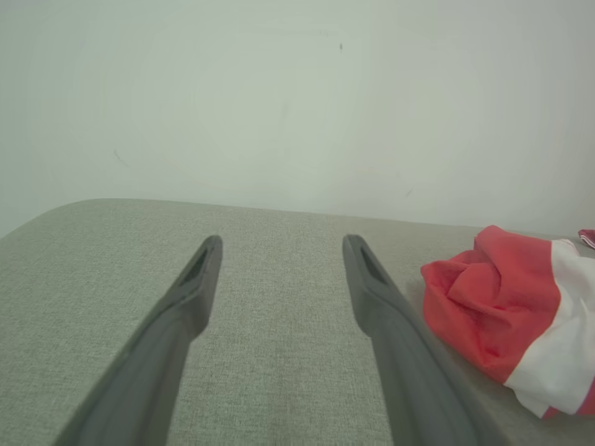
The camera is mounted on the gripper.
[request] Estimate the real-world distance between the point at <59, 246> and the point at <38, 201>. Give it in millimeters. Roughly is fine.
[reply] Taking depth into account, the point at <59, 246> and the point at <38, 201> are 400 millimeters apart.
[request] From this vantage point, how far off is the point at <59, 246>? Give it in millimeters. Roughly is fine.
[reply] The distance from the camera to the point at <59, 246> is 317 millimeters.
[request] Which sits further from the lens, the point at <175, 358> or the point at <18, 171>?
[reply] Looking at the point at <18, 171> and the point at <175, 358>, the one further back is the point at <18, 171>.
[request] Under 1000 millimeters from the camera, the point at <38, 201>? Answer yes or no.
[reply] Yes
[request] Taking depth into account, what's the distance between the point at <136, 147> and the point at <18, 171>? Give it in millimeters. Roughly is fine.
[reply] The vector from the point at <136, 147> to the point at <18, 171> has a length of 263 millimeters.
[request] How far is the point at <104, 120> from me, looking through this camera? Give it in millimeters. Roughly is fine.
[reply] The range from the camera to the point at <104, 120> is 540 millimeters.
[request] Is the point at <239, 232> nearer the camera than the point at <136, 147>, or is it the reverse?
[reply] Between the point at <239, 232> and the point at <136, 147>, the one more in the foreground is the point at <239, 232>.
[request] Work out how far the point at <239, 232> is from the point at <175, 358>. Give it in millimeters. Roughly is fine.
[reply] The distance from the point at <239, 232> to the point at <175, 358> is 308 millimeters.
